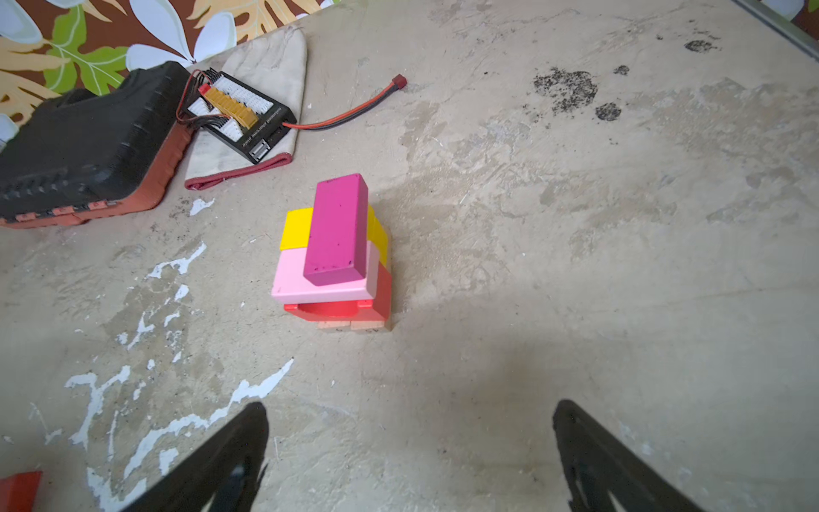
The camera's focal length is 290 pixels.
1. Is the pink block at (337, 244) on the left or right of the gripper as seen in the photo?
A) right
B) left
B) left
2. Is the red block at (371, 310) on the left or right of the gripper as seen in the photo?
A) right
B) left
B) left
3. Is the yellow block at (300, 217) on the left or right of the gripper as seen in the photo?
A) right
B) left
B) left
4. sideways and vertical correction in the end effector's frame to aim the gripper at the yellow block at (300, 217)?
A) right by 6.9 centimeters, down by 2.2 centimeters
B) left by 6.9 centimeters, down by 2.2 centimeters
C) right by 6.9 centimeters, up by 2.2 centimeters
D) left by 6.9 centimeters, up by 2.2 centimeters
D) left by 6.9 centimeters, up by 2.2 centimeters
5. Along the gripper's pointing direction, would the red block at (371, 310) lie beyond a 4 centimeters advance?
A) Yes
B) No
A) Yes
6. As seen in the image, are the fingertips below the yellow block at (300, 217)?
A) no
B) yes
B) yes
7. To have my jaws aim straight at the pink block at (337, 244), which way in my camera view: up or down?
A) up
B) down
A) up
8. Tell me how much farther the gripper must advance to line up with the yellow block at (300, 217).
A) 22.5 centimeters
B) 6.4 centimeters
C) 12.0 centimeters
C) 12.0 centimeters
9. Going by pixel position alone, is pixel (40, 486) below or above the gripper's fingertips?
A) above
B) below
B) below
